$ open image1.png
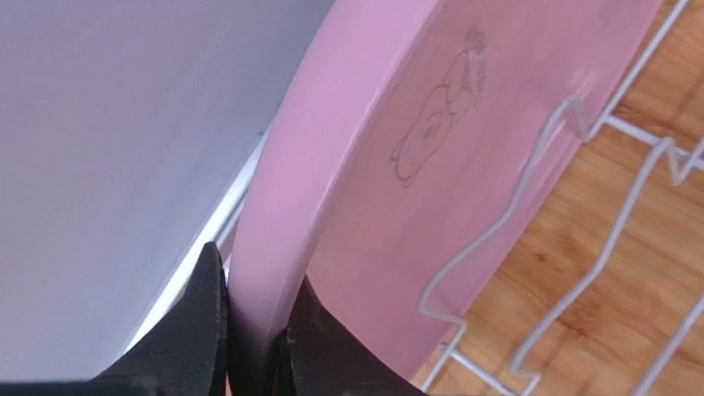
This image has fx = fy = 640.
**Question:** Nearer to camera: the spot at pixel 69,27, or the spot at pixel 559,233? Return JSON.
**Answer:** {"estimate": "spot at pixel 69,27"}

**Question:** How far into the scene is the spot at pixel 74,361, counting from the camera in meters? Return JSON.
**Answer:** {"estimate_m": 0.311}

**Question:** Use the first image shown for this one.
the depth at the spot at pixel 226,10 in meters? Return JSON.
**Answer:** {"estimate_m": 0.267}

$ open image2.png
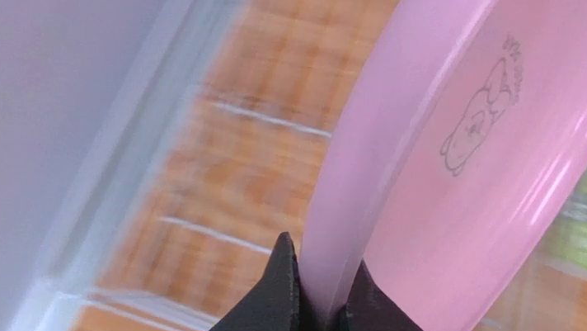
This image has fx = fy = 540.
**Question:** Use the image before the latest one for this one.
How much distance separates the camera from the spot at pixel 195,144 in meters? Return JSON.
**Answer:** {"estimate_m": 0.297}

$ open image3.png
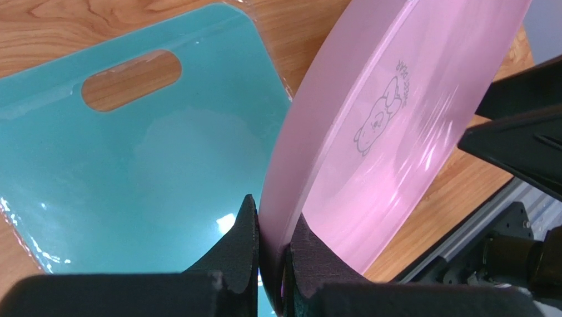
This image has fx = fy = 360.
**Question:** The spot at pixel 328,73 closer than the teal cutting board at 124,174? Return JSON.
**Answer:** {"estimate": true}

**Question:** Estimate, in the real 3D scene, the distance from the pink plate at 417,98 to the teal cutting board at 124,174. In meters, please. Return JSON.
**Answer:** {"estimate_m": 0.228}

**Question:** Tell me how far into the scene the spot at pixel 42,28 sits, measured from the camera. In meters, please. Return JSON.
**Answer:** {"estimate_m": 0.267}

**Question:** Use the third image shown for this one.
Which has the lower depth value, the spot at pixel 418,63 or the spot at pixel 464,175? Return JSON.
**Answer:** {"estimate": "spot at pixel 418,63"}

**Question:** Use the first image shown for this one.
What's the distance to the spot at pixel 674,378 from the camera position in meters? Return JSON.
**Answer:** {"estimate_m": 0.261}

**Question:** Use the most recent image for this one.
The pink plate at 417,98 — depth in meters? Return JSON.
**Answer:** {"estimate_m": 0.177}

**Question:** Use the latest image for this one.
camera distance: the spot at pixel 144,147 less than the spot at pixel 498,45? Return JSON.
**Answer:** {"estimate": false}

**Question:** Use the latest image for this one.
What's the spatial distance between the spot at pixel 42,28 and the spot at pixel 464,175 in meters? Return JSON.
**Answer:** {"estimate_m": 0.498}

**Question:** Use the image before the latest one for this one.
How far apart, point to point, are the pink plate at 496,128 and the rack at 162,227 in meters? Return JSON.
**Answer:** {"estimate_m": 0.347}

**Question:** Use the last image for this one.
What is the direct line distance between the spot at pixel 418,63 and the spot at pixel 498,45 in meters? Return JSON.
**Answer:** {"estimate_m": 0.069}

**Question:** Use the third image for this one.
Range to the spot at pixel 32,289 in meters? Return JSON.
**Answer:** {"estimate_m": 0.033}

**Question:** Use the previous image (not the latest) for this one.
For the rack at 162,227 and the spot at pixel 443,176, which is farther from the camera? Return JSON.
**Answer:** {"estimate": "rack at 162,227"}

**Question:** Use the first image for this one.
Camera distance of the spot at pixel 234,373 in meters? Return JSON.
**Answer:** {"estimate_m": 0.078}

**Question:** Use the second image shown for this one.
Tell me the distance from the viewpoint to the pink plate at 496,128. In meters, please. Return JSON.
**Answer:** {"estimate_m": 0.171}

